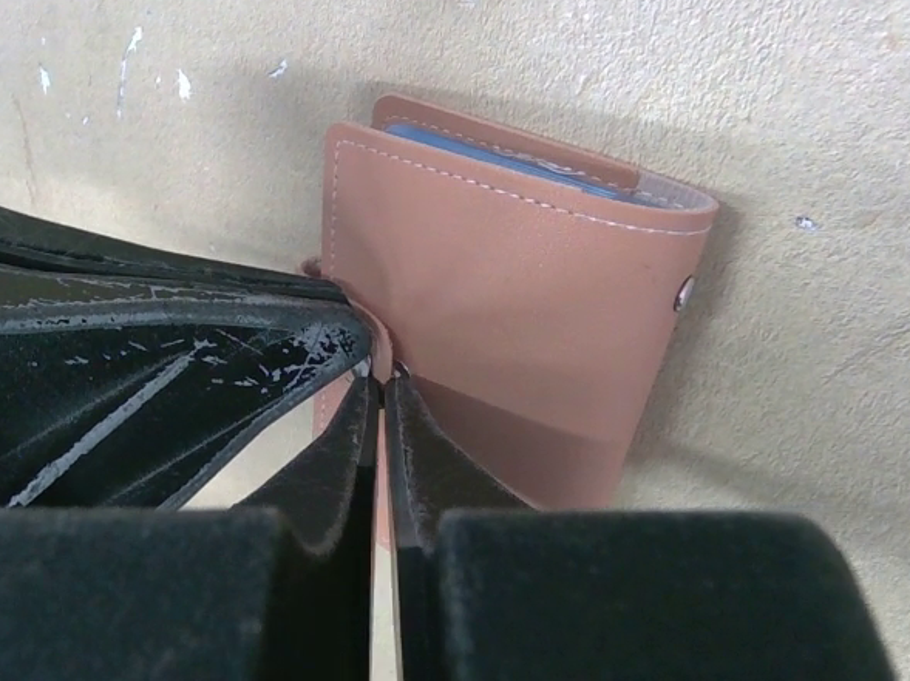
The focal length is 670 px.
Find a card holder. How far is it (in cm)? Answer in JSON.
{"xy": [515, 272], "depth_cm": 12.3}
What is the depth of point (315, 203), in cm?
17.0
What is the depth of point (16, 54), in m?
0.225
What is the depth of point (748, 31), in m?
0.104
